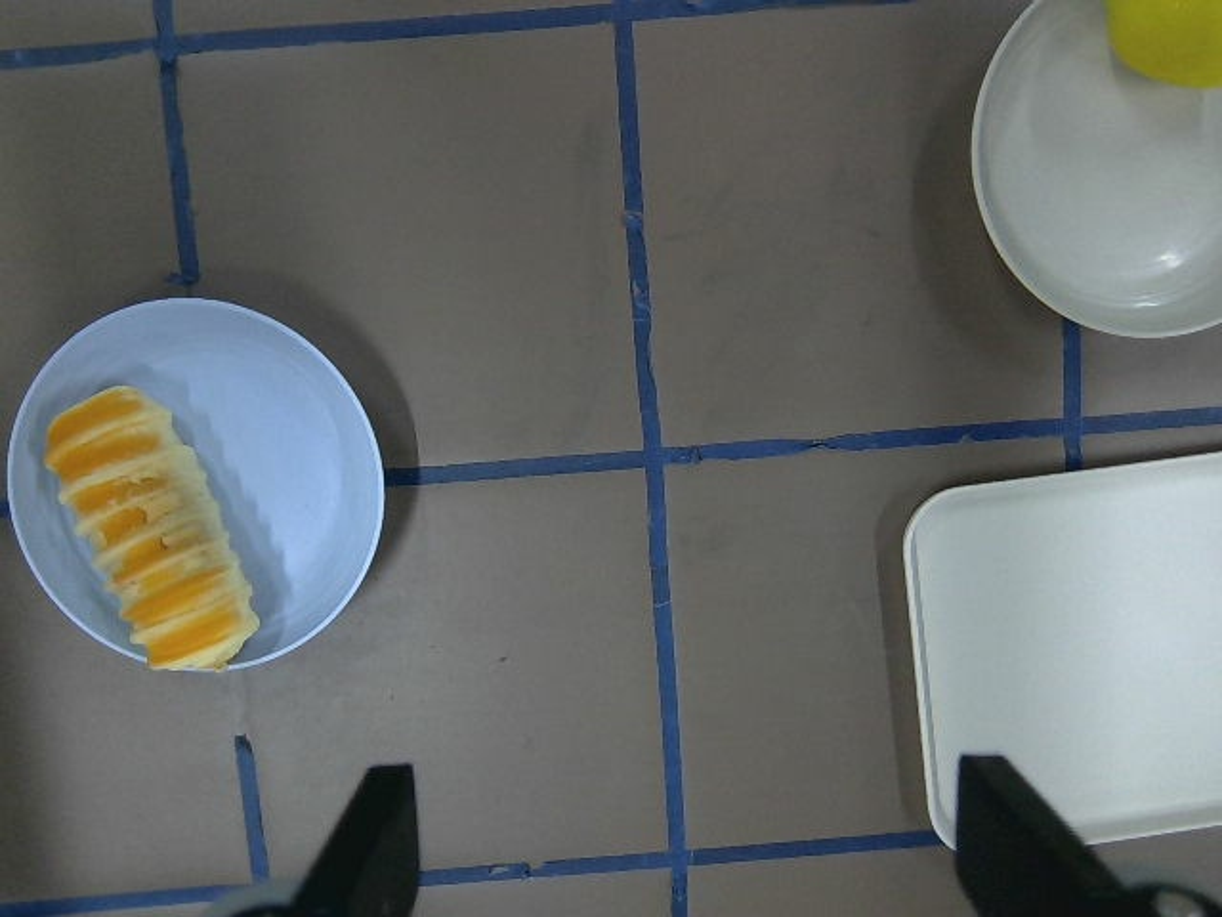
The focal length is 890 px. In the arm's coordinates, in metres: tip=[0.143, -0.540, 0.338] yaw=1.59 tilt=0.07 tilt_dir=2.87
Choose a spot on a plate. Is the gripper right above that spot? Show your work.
Plate: pixel (277, 428)
Spot straight below the gripper: (627, 531)
Offset right in the picture ≈ -0.192 m
Offset up in the picture ≈ 0.064 m
Picture right, in the arm's axes = (cos(yaw), sin(yaw)) = (cos(1.59), sin(1.59)) = (-0.019, 1.000)
Picture up, in the arm's axes = (-sin(yaw), cos(yaw)) = (-1.000, -0.019)
Move = offset right * picture right + offset up * picture up = -0.192 * (-0.019, 1.000) + 0.064 * (-1.000, -0.019) = (-0.060, -0.193) m
Goal = tip + move = (0.143, -0.540) + (-0.060, -0.193) = (0.083, -0.733) m
Distance to move = sqrt((-0.060)^2 + (-0.193)^2) = 0.202 m
Lined up (within 0.02 m)? 0.202 >= 0.02, so no
